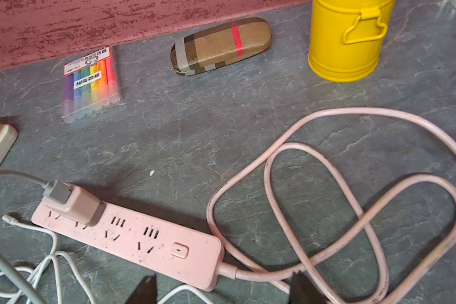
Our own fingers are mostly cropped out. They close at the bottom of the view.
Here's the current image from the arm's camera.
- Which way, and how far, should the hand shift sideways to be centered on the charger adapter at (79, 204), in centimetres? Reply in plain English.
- The left/right gap between the gripper fingers and the charger adapter at (79, 204) measures 14.1 cm left.
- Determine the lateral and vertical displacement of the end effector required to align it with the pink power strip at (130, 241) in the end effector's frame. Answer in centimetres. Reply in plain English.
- The sideways and vertical offset from the gripper's axis to the pink power strip at (130, 241) is 9.3 cm left and 12.3 cm down.
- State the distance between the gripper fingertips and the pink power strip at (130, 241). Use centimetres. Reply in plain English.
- Distance from the claw tips to the pink power strip at (130, 241) is estimated at 20.8 cm.
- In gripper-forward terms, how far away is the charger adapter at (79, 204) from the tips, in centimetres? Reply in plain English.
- In the pointing direction, the distance still to close between the jaws and the charger adapter at (79, 204) is 14.8 cm.
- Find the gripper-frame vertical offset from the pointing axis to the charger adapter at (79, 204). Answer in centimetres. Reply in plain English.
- In the end effector's frame, the vertical correction needed to align with the charger adapter at (79, 204) is 8.6 cm down.
